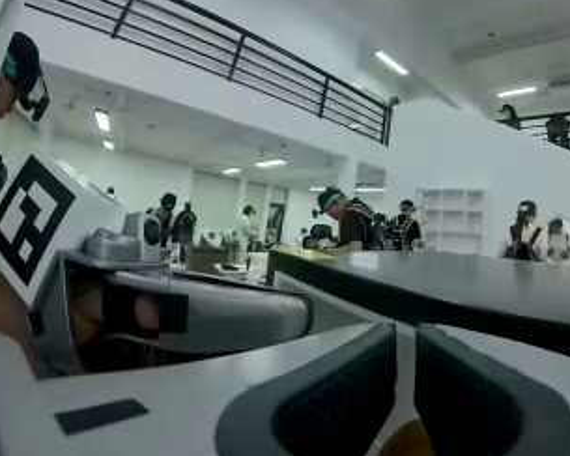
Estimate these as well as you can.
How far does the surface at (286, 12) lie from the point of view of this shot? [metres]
3.80 metres.
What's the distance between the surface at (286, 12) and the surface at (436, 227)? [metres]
4.05 metres.
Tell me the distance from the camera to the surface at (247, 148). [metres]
4.96 metres.
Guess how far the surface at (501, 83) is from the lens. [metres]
4.71 metres.
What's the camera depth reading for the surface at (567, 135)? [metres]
2.91 metres.
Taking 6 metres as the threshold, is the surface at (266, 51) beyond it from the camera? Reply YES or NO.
NO.
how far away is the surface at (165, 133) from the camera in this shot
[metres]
4.58 metres.
